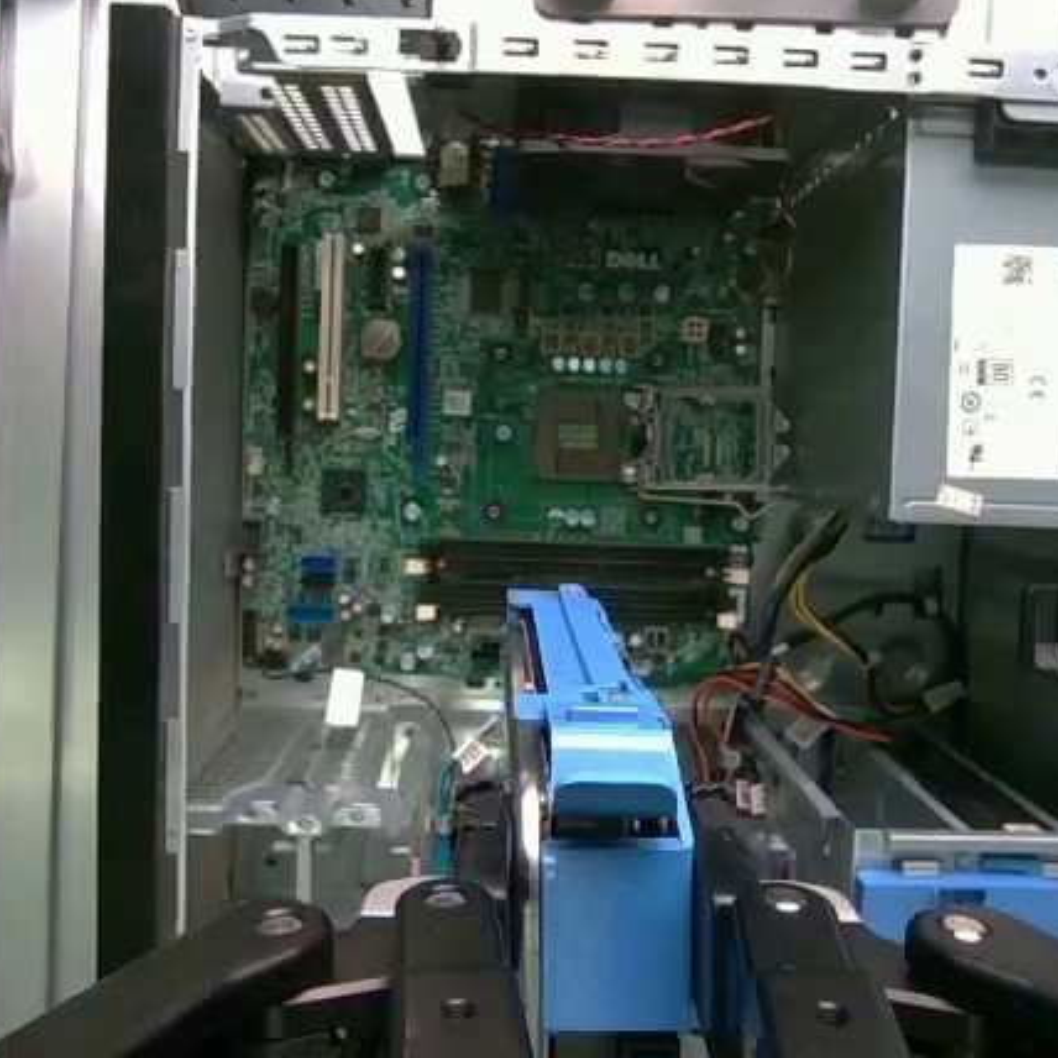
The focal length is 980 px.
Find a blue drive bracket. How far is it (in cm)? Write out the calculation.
Position in the image: (621, 836)
Opposite edges: (548, 814), (686, 801)
Apparent span = sqrt((686 - 548)^2 + (814 - 801)^2) = 139 px
Physical span: about 2.0 cm
Distance = focal length * physical span / apparent span = 980 * 2.0 / 139 = 14.1 cm
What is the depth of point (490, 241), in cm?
45.8
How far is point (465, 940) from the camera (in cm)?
10.3
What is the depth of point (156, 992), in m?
0.09
